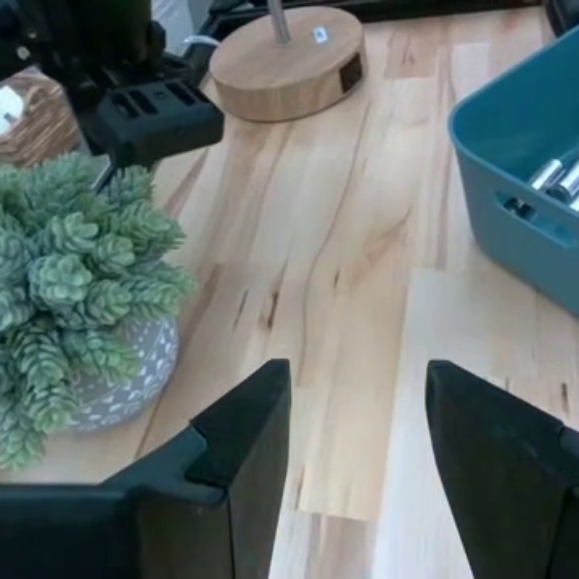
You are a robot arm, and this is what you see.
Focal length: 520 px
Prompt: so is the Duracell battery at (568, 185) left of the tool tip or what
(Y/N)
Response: N

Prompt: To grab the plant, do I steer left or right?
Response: Left, that's it.

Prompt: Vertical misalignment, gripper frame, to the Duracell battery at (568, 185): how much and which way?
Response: Shift 1.0 cm up to line up.

